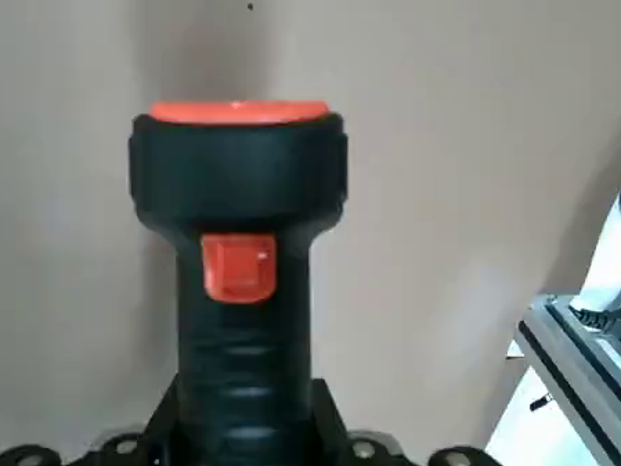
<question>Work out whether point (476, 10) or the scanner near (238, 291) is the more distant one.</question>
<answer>point (476, 10)</answer>
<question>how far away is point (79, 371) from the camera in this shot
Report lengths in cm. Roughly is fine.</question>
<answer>41</answer>
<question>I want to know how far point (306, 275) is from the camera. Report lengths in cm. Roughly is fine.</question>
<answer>13</answer>
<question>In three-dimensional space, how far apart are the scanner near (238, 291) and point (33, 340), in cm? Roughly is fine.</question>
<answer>34</answer>
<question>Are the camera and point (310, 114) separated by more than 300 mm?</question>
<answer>no</answer>
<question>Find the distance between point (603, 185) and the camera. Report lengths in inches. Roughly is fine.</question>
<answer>16</answer>
